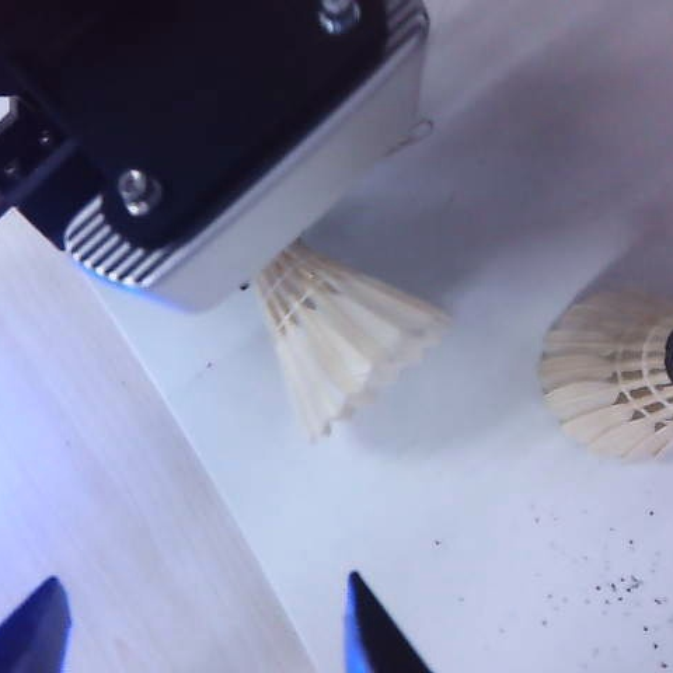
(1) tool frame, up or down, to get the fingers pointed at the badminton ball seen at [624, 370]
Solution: down
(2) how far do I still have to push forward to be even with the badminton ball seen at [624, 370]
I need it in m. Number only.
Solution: 0.11
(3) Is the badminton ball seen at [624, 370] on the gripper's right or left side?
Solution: right
